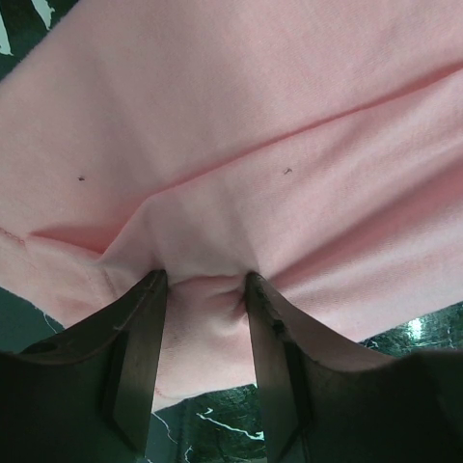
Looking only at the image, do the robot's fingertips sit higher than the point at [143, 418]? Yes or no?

yes

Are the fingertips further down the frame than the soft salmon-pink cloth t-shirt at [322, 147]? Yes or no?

yes

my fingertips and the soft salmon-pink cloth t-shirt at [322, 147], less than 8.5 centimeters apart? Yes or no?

yes

